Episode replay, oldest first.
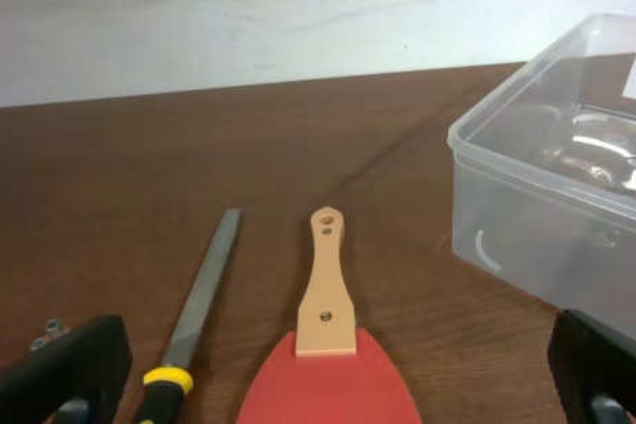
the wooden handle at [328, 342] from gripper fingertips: 16.4 cm
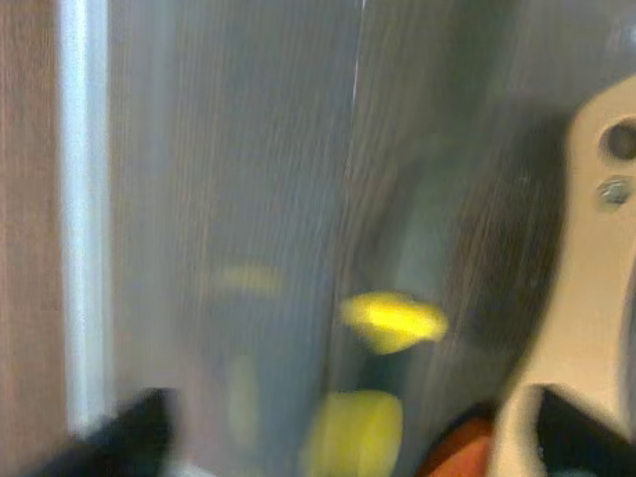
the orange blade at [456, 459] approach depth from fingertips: 3.7 cm
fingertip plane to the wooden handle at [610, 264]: 4.3 cm
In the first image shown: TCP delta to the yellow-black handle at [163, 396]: left by 9.2 cm, then down by 12.9 cm, then forward by 8.5 cm
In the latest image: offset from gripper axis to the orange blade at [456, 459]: right by 3.6 cm, then down by 6.1 cm
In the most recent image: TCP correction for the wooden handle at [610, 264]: right by 7.4 cm, then up by 1.3 cm
